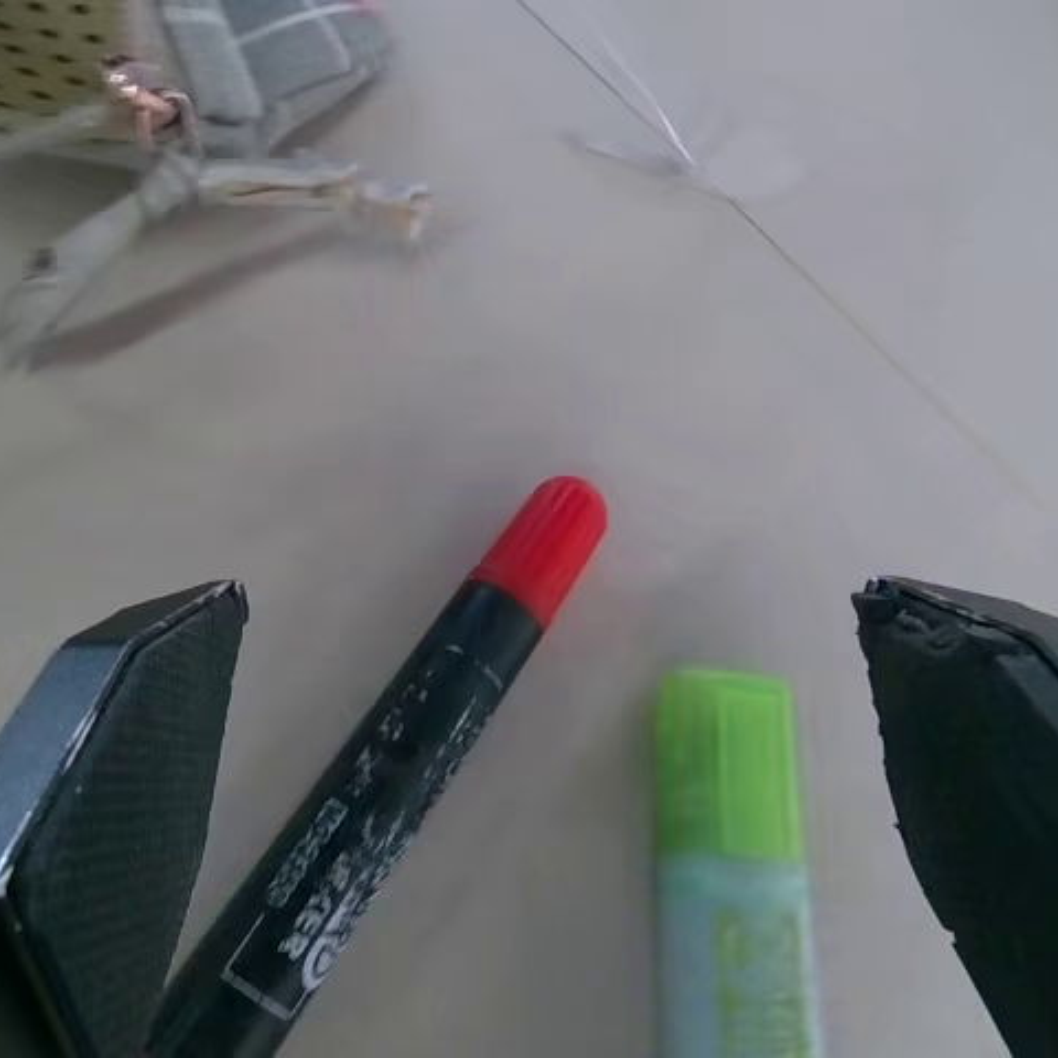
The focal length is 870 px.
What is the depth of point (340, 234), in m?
0.193
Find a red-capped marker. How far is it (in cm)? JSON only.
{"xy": [417, 730], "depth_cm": 13.6}
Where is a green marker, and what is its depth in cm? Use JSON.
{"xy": [728, 847], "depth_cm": 14.4}
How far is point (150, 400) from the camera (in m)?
0.160
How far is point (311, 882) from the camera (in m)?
0.124
